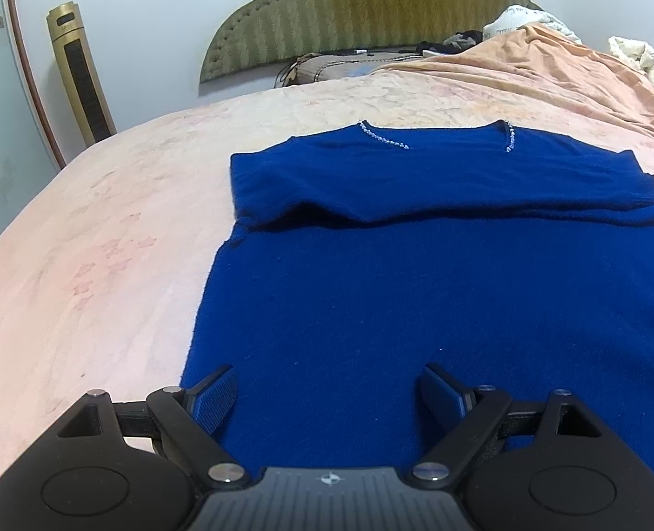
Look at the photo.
Measure the deep-blue knitted sweater @ (427, 303) to pixel (583, 149), straight line. In centimeters, please. No need to be exact. Write numbers in words. Answer: thirty-three centimetres
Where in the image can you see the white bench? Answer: no white bench in this image
Pixel (428, 383) or pixel (550, 223): which one is farther away from the camera? Answer: pixel (550, 223)
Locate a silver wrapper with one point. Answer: not visible
whether the pale pink blanket @ (78, 257) is farther from the viewer than pixel (421, 138)
(Y/N) Answer: N
